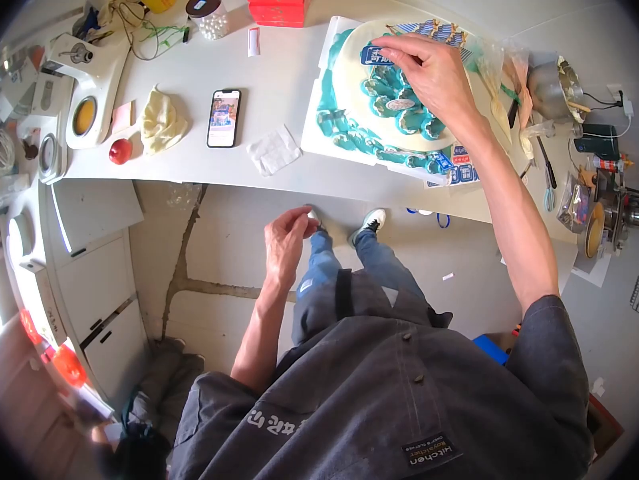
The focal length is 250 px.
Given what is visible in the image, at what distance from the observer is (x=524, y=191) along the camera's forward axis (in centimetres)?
21.4

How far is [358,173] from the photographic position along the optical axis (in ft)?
1.92

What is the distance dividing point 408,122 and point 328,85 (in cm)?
16.4

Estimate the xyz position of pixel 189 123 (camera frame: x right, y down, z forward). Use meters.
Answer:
(-0.325, -0.285, 0.499)

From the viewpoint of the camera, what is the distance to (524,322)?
0.21 meters

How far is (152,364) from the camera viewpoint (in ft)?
4.20

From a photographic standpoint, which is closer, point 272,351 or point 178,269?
point 272,351

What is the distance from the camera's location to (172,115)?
0.48 meters

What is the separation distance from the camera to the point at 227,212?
1.36 m

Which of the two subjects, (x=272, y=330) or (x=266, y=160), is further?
(x=266, y=160)

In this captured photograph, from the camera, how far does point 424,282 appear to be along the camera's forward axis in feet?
5.36

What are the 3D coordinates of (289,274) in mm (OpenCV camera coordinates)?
(-48, 56, 389)

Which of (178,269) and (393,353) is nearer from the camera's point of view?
(393,353)

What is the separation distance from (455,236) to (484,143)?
1.53 metres

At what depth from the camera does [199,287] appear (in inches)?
56.70

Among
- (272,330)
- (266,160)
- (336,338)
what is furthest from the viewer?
(266,160)

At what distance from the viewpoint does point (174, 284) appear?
142.4 cm

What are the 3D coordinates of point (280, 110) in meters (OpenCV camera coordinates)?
(-0.093, -0.309, 0.528)

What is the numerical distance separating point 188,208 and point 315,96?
3.874 feet

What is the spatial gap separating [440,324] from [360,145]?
417 millimetres

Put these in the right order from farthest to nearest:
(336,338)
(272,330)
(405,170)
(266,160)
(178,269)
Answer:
(178,269)
(266,160)
(405,170)
(272,330)
(336,338)

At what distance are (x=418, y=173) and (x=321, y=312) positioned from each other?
333 mm

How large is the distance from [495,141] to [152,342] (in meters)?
2.14
